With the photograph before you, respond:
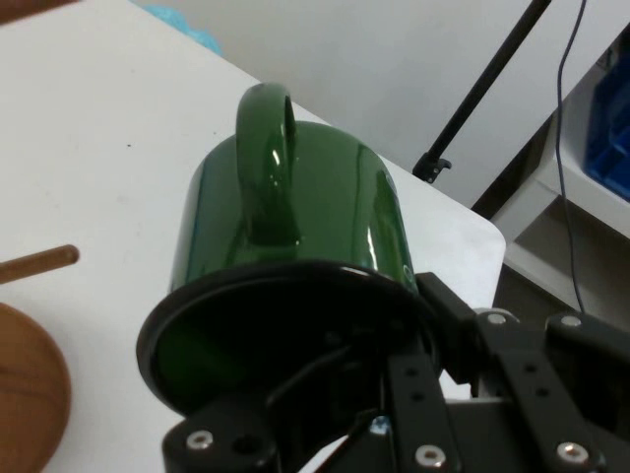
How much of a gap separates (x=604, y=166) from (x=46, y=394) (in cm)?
120.2

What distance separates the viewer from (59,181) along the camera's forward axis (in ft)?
1.602

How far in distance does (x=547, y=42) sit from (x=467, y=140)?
20.6cm

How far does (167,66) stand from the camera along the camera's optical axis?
65.0cm

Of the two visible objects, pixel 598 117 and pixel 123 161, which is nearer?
pixel 123 161

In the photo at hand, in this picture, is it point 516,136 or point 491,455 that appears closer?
point 491,455

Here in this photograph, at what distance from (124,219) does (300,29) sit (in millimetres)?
548

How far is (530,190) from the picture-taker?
1.356 m

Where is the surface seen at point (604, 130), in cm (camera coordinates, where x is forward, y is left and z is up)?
(130.3, -62.7, 22.8)

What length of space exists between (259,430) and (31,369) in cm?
28.4

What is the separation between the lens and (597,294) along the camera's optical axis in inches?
67.30

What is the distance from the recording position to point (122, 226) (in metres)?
0.482

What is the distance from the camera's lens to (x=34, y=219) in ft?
1.493

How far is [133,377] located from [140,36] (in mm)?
418

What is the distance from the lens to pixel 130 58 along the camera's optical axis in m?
0.631

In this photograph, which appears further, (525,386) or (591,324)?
(591,324)

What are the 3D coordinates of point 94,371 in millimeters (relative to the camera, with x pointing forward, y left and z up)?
(387, 143, -88)

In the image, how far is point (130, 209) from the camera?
49.7 centimetres

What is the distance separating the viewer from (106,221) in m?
0.479

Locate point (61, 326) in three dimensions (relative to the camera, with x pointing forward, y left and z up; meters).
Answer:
(0.405, 0.171, -0.061)

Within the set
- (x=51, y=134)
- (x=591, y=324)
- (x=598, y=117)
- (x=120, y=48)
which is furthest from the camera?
(x=598, y=117)

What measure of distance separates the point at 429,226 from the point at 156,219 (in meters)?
0.300

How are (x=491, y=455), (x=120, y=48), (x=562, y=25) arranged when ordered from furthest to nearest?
(x=562, y=25)
(x=120, y=48)
(x=491, y=455)
